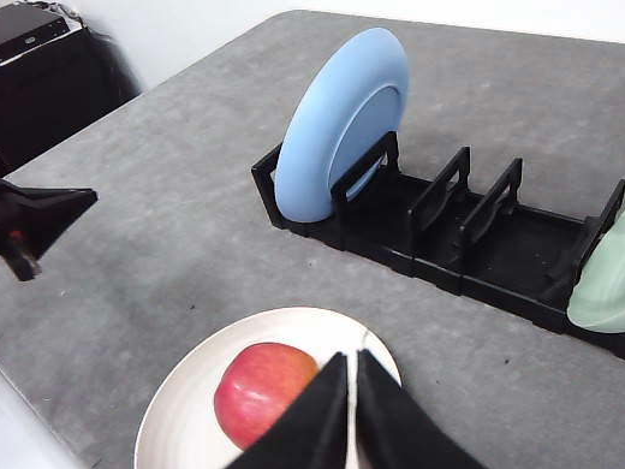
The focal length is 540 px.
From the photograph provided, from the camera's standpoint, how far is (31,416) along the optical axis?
49.6 centimetres

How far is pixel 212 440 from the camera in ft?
1.380

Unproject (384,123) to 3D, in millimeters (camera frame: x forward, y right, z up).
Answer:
(529, 70, 109)

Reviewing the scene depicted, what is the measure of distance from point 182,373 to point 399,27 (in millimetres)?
706

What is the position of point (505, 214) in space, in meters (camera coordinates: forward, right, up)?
(0.510, 0.185, 0.019)

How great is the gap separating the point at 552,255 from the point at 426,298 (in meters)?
0.118

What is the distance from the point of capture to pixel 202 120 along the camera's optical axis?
83.6 centimetres

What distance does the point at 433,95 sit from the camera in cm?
73.0

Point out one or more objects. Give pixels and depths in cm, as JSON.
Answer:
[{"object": "black rack", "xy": [484, 254], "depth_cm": 48.9}, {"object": "pomegranate", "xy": [265, 391], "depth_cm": 37.6}, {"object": "counter", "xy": [173, 193], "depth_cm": 70.6}]

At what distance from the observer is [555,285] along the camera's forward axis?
420 millimetres

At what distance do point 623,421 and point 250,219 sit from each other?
0.415m

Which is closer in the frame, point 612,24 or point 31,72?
point 612,24

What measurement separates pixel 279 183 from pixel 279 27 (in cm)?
68.1

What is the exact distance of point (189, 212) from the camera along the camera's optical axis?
2.183 ft

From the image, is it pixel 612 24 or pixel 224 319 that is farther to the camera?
pixel 612 24

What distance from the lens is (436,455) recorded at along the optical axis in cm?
7.9

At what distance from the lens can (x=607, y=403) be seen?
368 millimetres

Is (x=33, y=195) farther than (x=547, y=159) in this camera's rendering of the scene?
No
